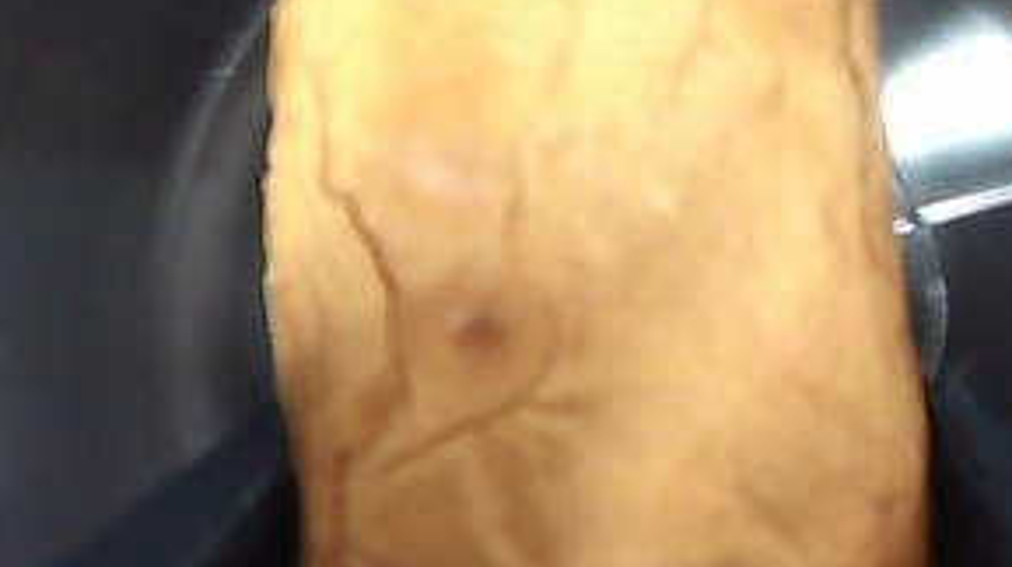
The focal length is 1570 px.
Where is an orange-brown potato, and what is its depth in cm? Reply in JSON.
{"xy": [590, 239], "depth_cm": 10.1}
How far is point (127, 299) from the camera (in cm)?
16.4
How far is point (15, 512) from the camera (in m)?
0.15
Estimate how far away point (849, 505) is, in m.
0.10
